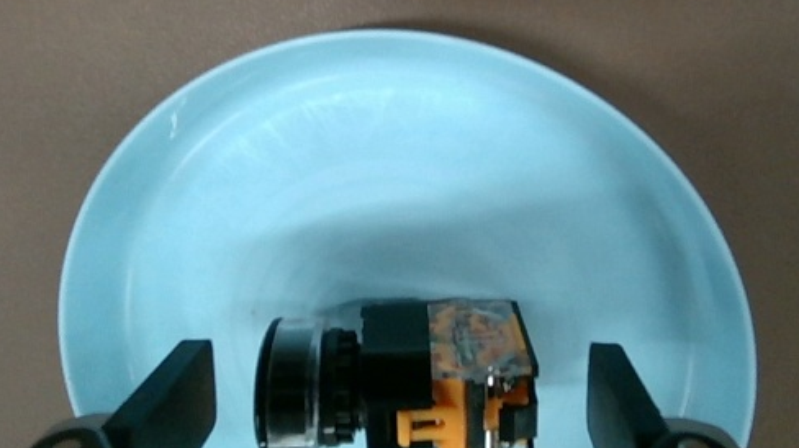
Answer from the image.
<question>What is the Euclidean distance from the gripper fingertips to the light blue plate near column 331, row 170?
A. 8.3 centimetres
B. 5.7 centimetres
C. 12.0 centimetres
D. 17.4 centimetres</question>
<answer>B. 5.7 centimetres</answer>
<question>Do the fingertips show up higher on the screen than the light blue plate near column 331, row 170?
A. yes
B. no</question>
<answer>B. no</answer>
